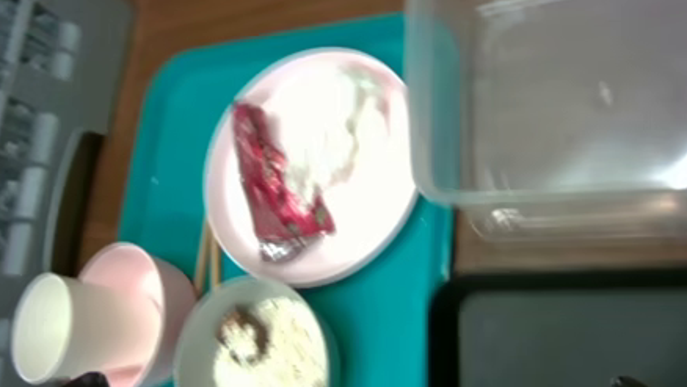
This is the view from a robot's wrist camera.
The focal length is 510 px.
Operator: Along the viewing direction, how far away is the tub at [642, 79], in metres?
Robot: 0.317 meters
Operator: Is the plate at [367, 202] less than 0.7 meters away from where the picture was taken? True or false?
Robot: true
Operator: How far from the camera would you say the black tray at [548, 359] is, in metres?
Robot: 0.296 meters
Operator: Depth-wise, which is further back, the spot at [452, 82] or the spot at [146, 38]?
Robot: the spot at [146, 38]
